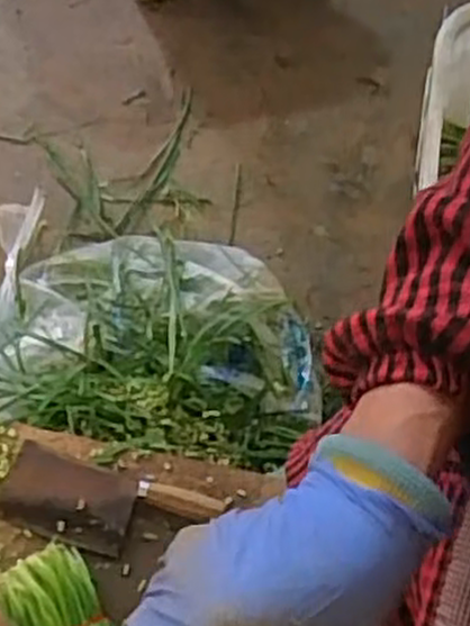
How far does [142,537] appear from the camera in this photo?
1.063 metres

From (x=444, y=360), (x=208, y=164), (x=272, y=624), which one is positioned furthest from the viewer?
(x=208, y=164)

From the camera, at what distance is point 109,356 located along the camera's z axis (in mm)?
1243

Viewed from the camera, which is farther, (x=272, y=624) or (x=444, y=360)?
(x=444, y=360)

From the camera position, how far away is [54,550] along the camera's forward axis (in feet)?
3.256

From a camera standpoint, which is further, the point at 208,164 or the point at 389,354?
the point at 208,164

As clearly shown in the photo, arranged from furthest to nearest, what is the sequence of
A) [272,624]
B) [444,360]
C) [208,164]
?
[208,164] > [444,360] > [272,624]

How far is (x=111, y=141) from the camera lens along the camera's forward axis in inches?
63.06

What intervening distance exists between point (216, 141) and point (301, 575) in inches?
51.34

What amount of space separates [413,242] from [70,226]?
1204 millimetres

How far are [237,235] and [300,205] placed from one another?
0.117m

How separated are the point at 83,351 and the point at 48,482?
0.767ft

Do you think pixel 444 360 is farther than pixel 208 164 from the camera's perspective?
No

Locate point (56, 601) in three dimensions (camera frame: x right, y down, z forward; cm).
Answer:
(-19.1, 31.2, 96.2)

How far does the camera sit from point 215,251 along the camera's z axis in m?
1.375

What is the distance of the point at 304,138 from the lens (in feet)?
5.029

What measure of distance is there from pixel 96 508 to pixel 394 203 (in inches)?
27.53

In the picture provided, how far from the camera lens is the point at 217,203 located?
153.0 cm

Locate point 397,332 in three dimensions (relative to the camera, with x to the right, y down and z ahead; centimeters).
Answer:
(6.7, 0.8, 36.3)

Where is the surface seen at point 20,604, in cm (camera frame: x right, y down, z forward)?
(-22.7, 31.1, 95.3)

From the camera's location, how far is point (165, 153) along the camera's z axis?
1.565m

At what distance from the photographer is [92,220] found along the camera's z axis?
154.8 centimetres

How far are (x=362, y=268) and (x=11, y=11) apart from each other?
0.890m
